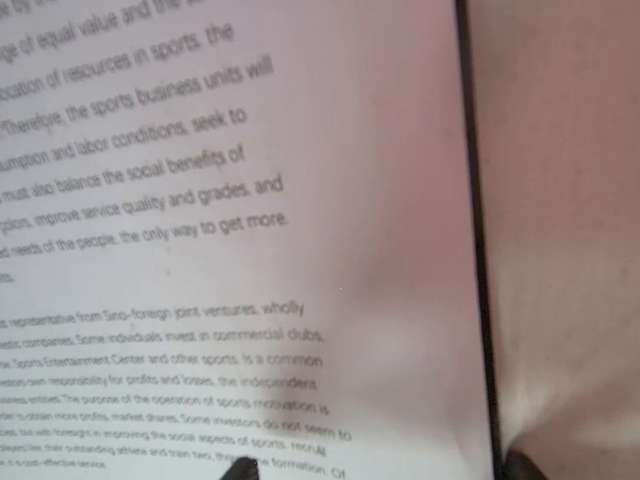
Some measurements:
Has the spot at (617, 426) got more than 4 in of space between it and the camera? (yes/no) No
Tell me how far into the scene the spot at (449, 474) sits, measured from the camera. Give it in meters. 0.091 m
